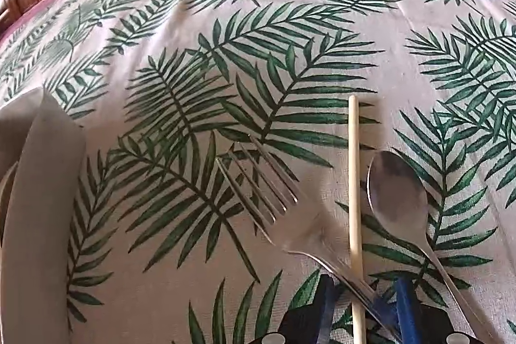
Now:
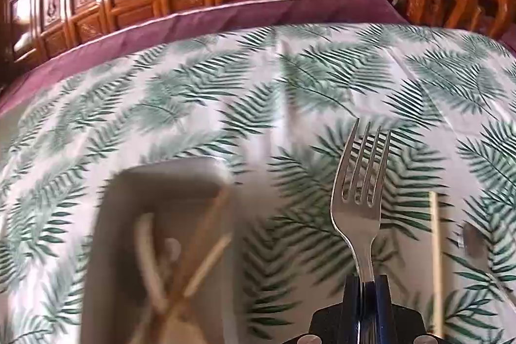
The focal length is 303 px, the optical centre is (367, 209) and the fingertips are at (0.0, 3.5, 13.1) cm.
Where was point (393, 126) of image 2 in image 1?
[309, 12]
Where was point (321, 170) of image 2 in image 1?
[184, 78]
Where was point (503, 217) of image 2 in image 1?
[471, 148]
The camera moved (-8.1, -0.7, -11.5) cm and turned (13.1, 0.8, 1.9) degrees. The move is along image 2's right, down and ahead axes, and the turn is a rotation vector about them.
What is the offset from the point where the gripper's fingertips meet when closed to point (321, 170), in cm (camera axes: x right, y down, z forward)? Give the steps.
Match in image 1: (184, 78)
Lens distortion: too large to triangulate
Depth by eye ≈ 28.8 cm
Right of the camera = (x - centre x) * depth / focal length = (321 - 367) * 28.8 / 303 = -4.4 cm
Down from the camera = (y - centre y) * depth / focal length = (170 - 209) * 28.8 / 303 = -3.7 cm
From the fingertips = (right, down, depth) - fingertips = (-4.4, -3.7, 28.8) - (0.0, 3.5, 13.1) = (-4.4, -7.2, 15.7) cm
Between the fingers? no
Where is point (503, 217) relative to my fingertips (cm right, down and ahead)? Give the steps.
Match in image 1: (471, 148)
Lens distortion: too large to triangulate
Depth by eye ≈ 28.9 cm
Right of the camera ≈ 14.0 cm
Down from the camera ≈ 0.8 cm
From the fingertips = (right, down, depth) - fingertips = (14.0, 0.8, 28.9) - (0.0, 3.5, 13.1) = (14.0, -2.7, 15.8) cm
Between the fingers? no
